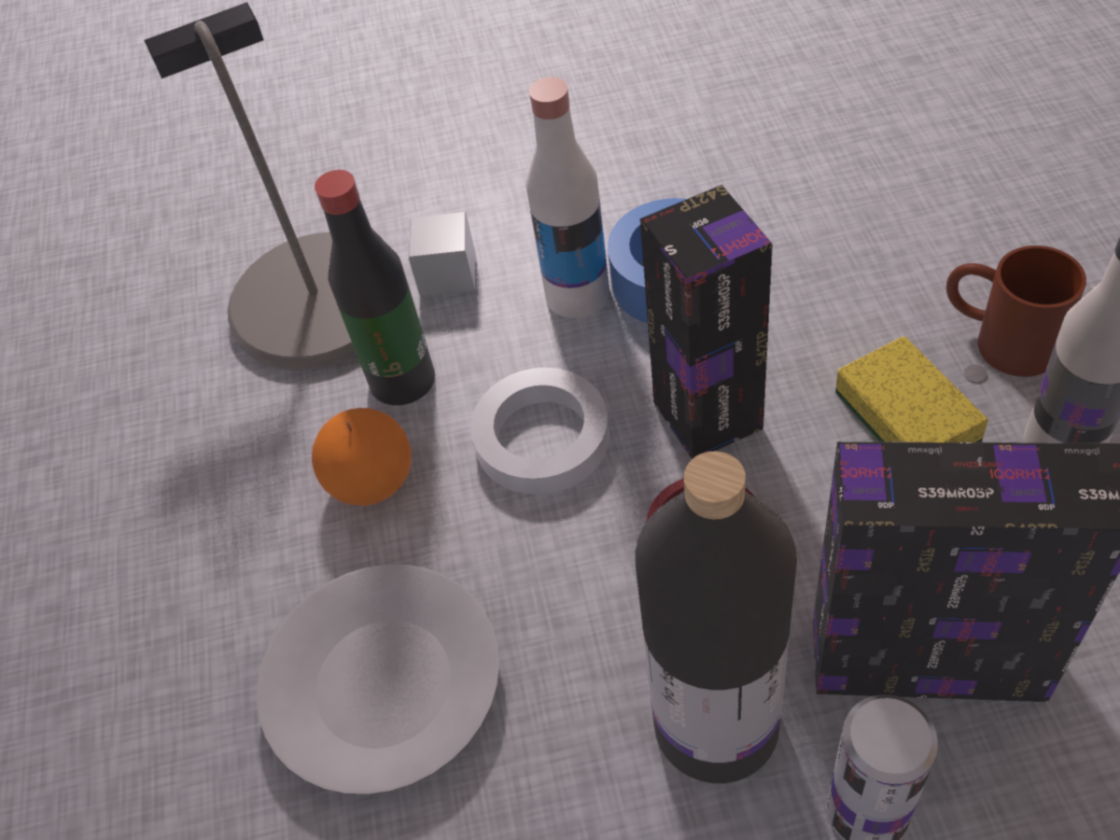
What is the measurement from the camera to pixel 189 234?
119.3cm

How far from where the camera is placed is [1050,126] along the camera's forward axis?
1.150m

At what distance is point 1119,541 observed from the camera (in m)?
0.639

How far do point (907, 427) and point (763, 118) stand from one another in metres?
0.428

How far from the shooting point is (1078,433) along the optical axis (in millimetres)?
872

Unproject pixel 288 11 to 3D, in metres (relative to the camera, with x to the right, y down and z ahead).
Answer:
(-0.326, -0.491, 1.413)

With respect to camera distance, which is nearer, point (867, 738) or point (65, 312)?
point (867, 738)

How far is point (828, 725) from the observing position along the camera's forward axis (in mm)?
817

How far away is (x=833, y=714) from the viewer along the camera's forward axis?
821mm

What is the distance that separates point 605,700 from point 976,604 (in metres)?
0.274

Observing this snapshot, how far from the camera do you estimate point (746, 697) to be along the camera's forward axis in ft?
2.271

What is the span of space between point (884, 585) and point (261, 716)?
44.7 centimetres

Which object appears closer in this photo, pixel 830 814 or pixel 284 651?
pixel 830 814

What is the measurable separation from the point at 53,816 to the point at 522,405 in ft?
1.558

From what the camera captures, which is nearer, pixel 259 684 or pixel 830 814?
pixel 830 814

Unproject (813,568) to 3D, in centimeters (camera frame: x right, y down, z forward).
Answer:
(19.2, 11.3, 89.1)

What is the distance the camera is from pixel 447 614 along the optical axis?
88.8cm
